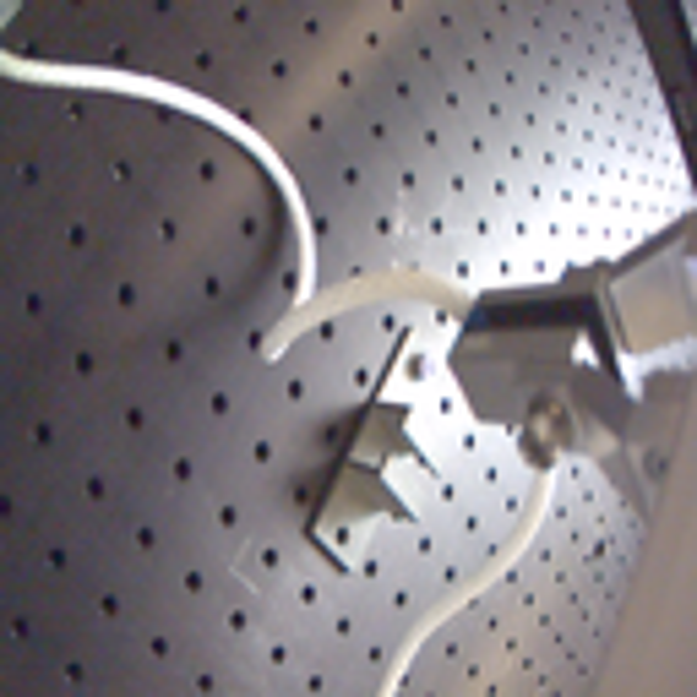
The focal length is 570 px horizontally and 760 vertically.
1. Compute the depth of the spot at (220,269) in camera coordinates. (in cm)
22.1 centimetres
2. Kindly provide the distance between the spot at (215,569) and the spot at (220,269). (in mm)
90 millimetres
